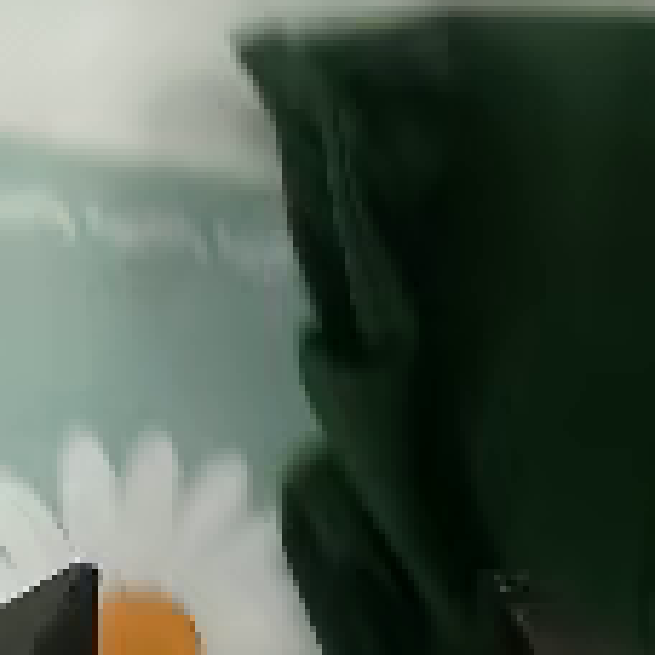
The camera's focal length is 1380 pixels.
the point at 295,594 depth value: 35.6 cm
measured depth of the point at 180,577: 34.4 cm
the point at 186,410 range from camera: 34.8 cm
